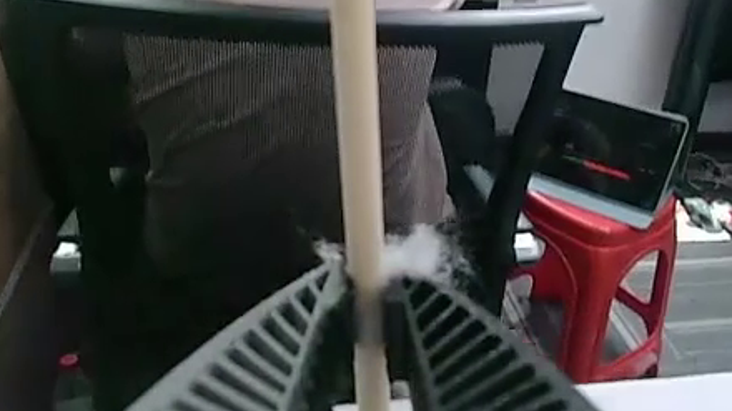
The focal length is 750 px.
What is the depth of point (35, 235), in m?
1.379
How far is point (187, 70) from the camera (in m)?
0.664
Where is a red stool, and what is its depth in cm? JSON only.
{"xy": [593, 250], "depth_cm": 130.5}
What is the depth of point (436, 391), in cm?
10.0
